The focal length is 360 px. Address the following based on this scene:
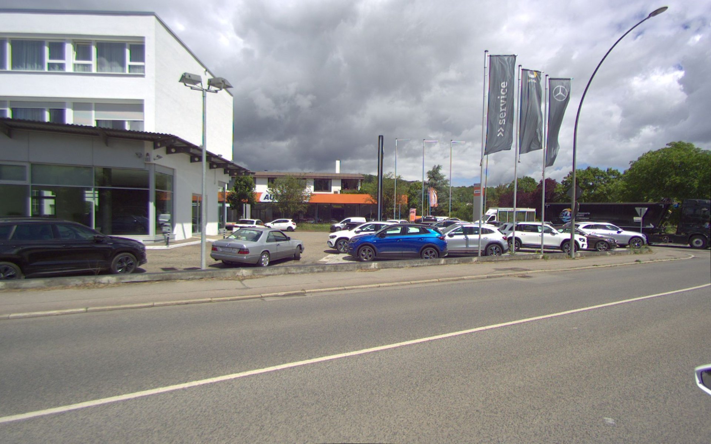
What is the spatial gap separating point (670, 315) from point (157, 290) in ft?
30.8

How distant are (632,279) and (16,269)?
1597 cm

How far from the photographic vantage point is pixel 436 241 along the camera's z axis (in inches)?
605

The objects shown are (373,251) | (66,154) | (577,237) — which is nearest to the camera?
(373,251)

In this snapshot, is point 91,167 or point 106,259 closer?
point 106,259

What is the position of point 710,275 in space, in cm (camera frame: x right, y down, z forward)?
(1079, 150, 1117)

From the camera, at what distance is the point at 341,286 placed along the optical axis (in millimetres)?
8729

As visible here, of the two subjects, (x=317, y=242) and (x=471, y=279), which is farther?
(x=317, y=242)

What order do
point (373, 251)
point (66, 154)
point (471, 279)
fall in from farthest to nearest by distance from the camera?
point (66, 154)
point (373, 251)
point (471, 279)

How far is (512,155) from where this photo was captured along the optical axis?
58.9ft

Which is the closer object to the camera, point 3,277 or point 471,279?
point 3,277

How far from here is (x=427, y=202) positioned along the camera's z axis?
78045mm

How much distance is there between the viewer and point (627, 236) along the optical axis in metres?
24.3

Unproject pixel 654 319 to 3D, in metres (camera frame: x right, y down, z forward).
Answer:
(4.74, 1.47, 5.84)

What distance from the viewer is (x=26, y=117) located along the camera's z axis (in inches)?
592

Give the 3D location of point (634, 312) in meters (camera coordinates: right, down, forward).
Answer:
(4.79, 1.47, 6.33)

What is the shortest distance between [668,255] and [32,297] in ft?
82.8

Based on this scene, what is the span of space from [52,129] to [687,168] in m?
52.7

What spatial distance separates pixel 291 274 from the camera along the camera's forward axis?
991cm

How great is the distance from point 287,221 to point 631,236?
32365mm

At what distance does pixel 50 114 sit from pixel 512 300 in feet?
74.1

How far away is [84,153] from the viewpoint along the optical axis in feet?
56.1

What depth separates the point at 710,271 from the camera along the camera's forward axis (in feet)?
41.3
